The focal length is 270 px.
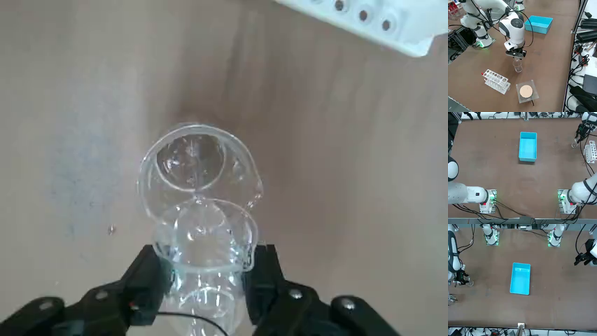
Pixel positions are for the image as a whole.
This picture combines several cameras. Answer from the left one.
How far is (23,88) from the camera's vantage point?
0.743ft

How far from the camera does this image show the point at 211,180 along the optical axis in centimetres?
27.6

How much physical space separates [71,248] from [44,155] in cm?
9.5

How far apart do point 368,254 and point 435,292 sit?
14.2cm

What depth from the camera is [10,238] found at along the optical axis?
0.255 m

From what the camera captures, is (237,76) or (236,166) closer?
(237,76)

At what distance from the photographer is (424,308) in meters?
0.387

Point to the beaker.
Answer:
(207, 238)

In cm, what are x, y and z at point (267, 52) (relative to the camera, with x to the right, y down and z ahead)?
(4.0, -11.2, 25.7)

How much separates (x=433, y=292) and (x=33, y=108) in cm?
53.6

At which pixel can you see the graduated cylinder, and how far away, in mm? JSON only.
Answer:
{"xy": [199, 164], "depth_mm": 269}

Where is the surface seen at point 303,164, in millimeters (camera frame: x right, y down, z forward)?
(84, -7, 293)

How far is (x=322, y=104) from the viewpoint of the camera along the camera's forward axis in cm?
28.0

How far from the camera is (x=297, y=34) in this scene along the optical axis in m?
0.257

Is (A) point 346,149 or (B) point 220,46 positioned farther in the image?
(A) point 346,149

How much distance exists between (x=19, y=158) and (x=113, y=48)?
0.129 meters

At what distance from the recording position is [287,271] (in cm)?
32.5

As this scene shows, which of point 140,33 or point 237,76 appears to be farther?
point 237,76

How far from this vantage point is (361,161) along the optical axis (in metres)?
0.306
